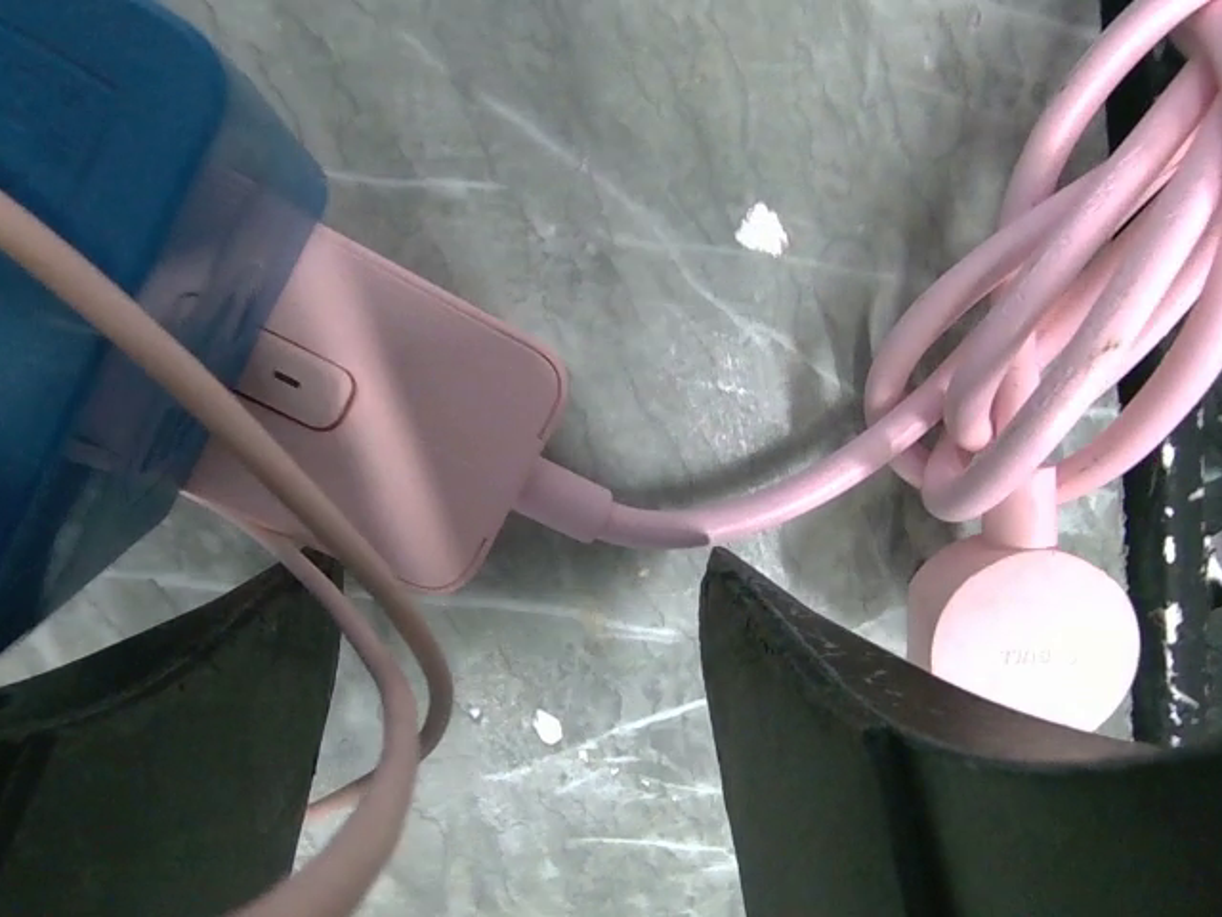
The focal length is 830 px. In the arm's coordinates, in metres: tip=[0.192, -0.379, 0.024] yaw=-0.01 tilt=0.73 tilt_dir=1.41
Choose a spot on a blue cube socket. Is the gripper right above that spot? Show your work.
Blue cube socket: at (77, 94)
Going straight down, the gripper lands at: (516, 544)
Error right in the picture ≈ -0.043 m
Error up in the picture ≈ 0.060 m
Picture right, in the arm's axes = (cos(yaw), sin(yaw)) = (cos(-0.01), sin(-0.01)) = (1.000, -0.010)
Picture up, in the arm's axes = (-sin(yaw), cos(yaw)) = (0.010, 1.000)
Move = error right · picture right + error up · picture up = -0.043 · (1.000, -0.010) + 0.060 · (0.010, 1.000) = (-0.042, 0.060) m
Goal = tip + move = (0.192, -0.379) + (-0.042, 0.060) = (0.150, -0.319) m
Length of the move = √((-0.042)² + 0.060²) = 0.073 m
Lined up (within 0.02 m)? 0.073 ≥ 0.02, so no
